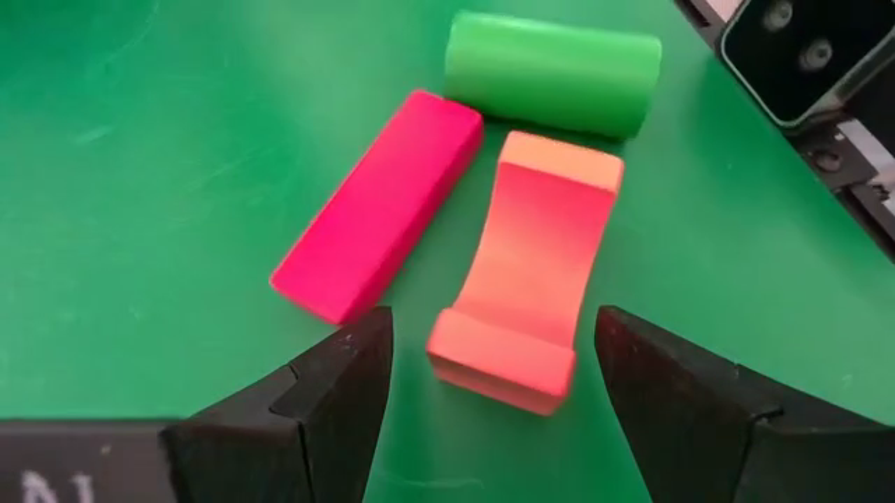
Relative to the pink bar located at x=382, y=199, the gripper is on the right.
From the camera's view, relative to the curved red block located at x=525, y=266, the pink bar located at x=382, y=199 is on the left.
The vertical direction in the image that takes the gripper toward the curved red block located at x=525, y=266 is up.
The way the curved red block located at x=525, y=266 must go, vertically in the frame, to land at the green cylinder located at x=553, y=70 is up.
